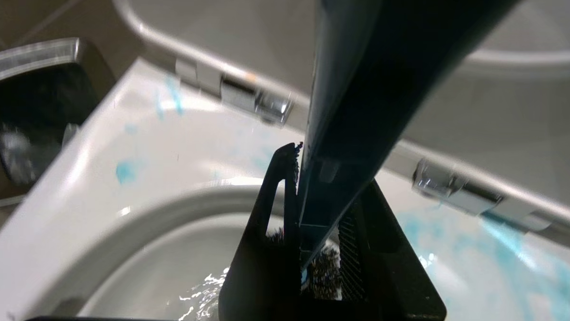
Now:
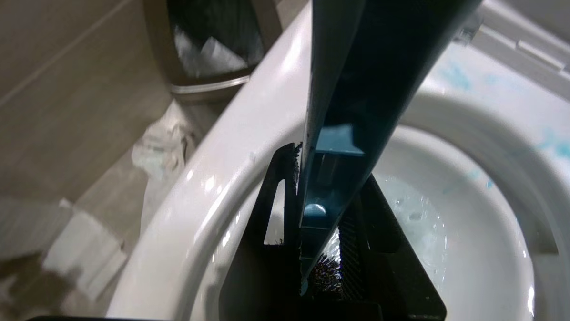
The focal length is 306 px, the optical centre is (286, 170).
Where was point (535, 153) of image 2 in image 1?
hidden
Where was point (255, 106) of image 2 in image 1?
[19, 243]
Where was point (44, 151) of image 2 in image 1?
out of view
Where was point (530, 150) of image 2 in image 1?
hidden
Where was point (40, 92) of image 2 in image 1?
out of view
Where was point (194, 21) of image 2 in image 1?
[35, 110]
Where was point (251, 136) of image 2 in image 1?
[10, 287]
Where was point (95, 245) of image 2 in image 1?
out of view
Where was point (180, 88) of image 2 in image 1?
out of view
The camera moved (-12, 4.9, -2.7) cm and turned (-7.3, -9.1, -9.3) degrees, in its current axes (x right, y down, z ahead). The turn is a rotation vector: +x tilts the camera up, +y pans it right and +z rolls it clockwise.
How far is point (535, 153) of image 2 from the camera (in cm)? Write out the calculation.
In image 1: hidden, so can't triangulate
Depth ≈ 25.5 cm
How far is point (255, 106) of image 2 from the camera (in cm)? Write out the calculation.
In image 1: (19, 243)
Lens distortion: small
Corrected for the turn = (19, 243) rotated by (7.3, 9.1, 9.3) degrees = (93, 162)
Shift in x = 93 - 255 = -162 px
Pixels from centre = 93 - 286 = -193 px
Depth = (focal length * move right - pixels from centre * move ahead) / shift = (306 * (-12) - (-193) * (-2.7)) / (-162) = (-3672 - 521.1) / (-162) = -4193.1 / (-162) = 25.9 cm
